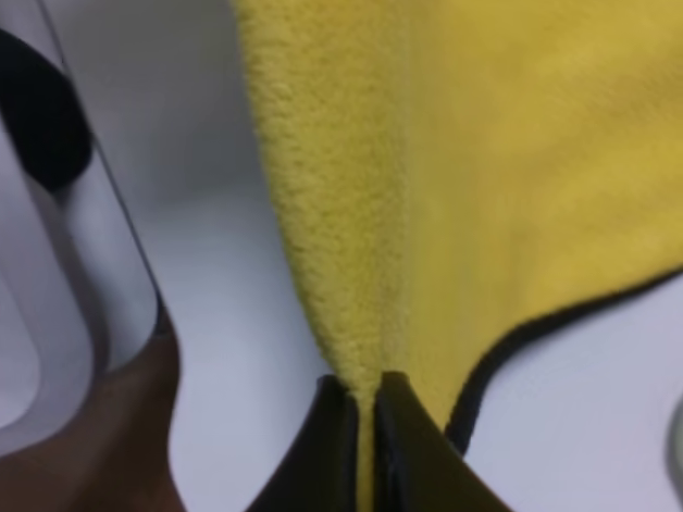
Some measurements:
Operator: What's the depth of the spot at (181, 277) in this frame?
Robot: Roughly 10.3 inches.
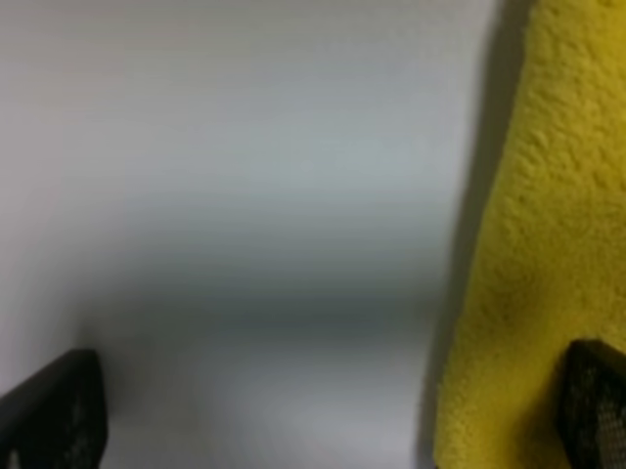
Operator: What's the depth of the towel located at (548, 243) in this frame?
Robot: Roughly 4.1 inches.
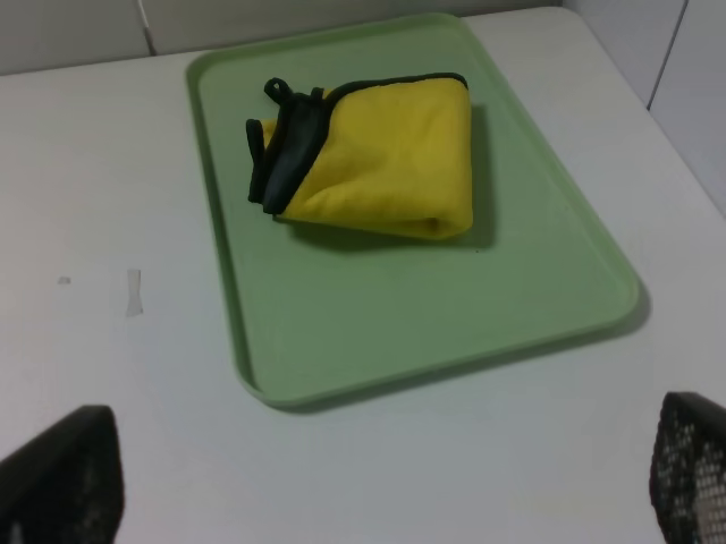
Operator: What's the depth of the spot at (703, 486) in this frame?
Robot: Roughly 3.9 inches.
